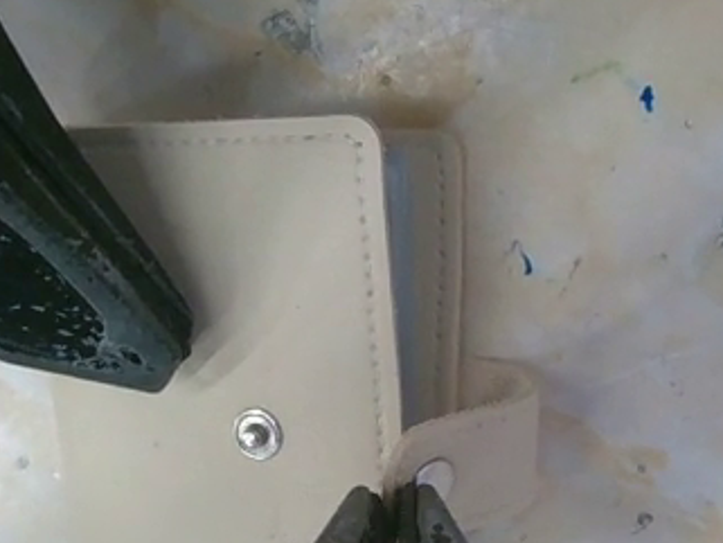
Of the two, point (3, 269) and point (417, 294), which is closest to the camera? Answer: Point (3, 269)
Of the two, point (512, 388) and point (363, 334), which is closest to the camera? Answer: Point (363, 334)
camera to point (73, 298) distance pls
Give it in inches. Answer: 5.7 inches
How far does point (359, 363) lie from the point of view of this shot? Give it in inches. Answer: 6.1 inches
depth of point (75, 257)
Give it in inches. Answer: 5.4 inches
